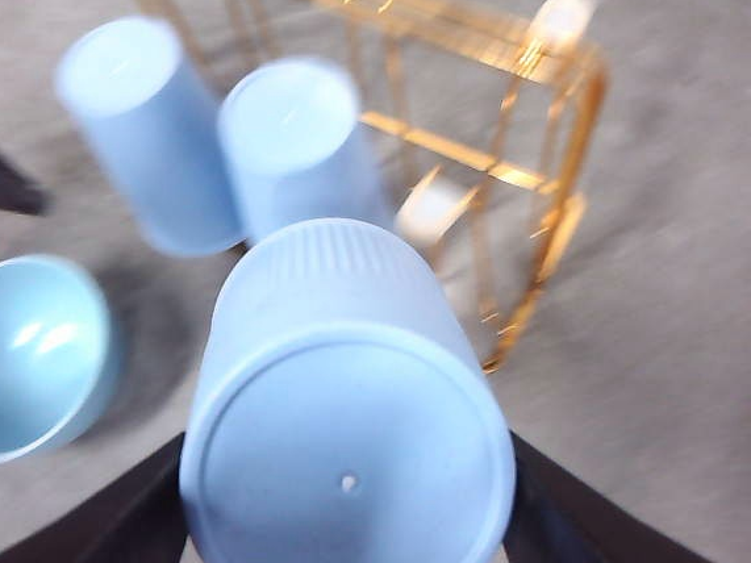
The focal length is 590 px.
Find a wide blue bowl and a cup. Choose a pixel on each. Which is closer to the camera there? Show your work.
Wide blue bowl: at (19, 355), depth: about 37.8 cm
Cup: at (349, 458), depth: about 9.6 cm
Depths: 9.6 < 37.8
Closer to the camera: cup
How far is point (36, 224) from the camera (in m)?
0.433
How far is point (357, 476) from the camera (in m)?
0.097
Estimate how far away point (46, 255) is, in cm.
42.1
